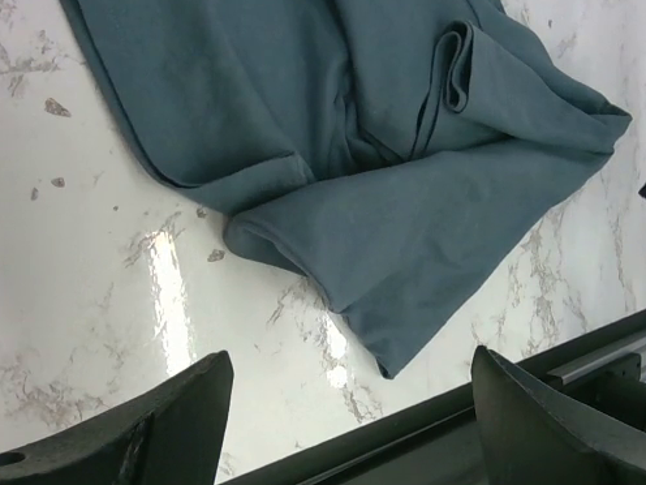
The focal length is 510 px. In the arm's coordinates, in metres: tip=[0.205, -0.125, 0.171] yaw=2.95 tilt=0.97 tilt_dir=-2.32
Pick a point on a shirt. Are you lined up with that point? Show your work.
Shirt: pixel (362, 140)
Where the gripper would land if lowered vertically: (170, 309)
Gap right in the picture ~ 0.122 m
Gap up in the picture ~ 0.102 m
Picture right, in the arm's axes = (cos(yaw), sin(yaw)) = (cos(2.95), sin(2.95)) = (-0.982, 0.190)
Picture up, in the arm's axes = (-sin(yaw), cos(yaw)) = (-0.190, -0.982)
Move = gap right * picture right + gap up * picture up = 0.122 * (-0.982, 0.190) + 0.102 * (-0.190, -0.982) = (-0.139, -0.077) m
New position = tip + move = (0.205, -0.125) + (-0.139, -0.077) = (0.066, -0.202) m
Length of the move = sqrt((-0.139)**2 + (-0.077)**2) = 0.159 m
Lined up (within 0.02 m)? 0.159 >= 0.02, so no
